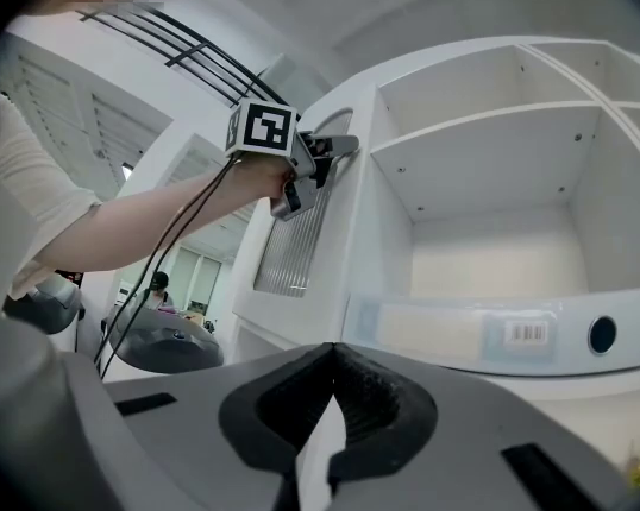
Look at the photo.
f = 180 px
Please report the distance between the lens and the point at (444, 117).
Roughly 15.0 inches
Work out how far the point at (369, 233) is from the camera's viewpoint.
Roughly 9.8 inches
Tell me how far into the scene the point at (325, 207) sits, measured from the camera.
Roughly 11.3 inches
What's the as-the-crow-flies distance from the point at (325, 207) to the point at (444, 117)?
Roughly 19.7 inches
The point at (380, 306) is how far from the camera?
Roughly 6.7 inches
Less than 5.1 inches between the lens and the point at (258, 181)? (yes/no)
No
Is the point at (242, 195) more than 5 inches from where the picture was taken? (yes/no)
Yes
